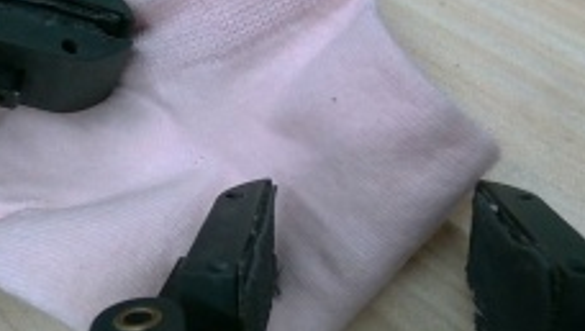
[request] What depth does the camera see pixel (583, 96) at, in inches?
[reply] It's 4.7 inches away.
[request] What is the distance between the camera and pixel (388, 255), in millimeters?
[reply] About 106 millimeters from the camera.
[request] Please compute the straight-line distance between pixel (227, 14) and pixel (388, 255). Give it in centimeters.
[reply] Around 6.1 centimeters.
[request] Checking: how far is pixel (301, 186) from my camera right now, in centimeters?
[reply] It's roughly 9.8 centimeters from the lens.
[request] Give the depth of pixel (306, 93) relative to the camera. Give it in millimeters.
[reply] Roughly 99 millimeters.
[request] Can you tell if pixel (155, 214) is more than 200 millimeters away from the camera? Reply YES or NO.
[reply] NO
